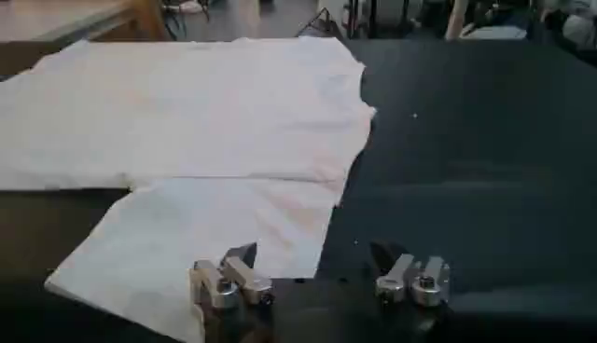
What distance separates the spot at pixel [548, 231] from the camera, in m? About 0.257 m.
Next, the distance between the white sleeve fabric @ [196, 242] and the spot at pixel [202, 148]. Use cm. Close to 13.6 cm.
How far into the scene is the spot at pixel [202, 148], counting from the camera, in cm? 34.3 cm from the camera.
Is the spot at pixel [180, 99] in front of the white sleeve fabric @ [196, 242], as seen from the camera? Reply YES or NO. NO
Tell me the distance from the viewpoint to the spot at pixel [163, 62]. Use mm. Approximately 557 mm.
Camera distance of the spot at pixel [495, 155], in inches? Looks like 13.9 in.
